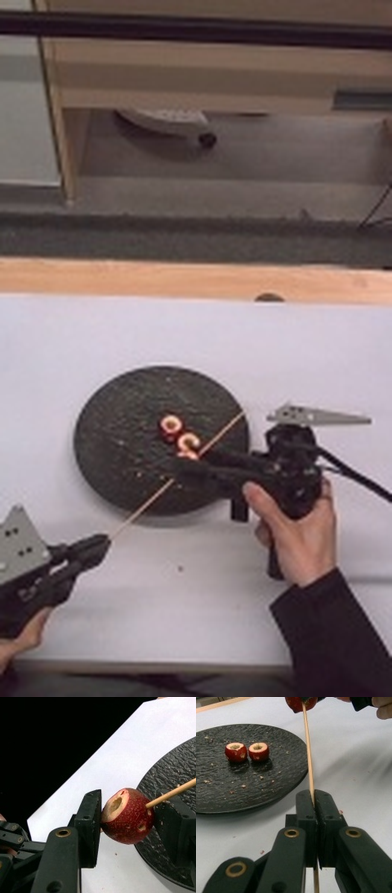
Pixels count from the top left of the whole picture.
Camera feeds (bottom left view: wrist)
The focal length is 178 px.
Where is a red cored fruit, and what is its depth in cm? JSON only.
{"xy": [127, 817], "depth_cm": 8.9}
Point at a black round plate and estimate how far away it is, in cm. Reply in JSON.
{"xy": [188, 758], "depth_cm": 24.5}
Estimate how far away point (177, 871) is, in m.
0.15
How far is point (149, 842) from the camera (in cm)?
19.2
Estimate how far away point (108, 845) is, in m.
0.25
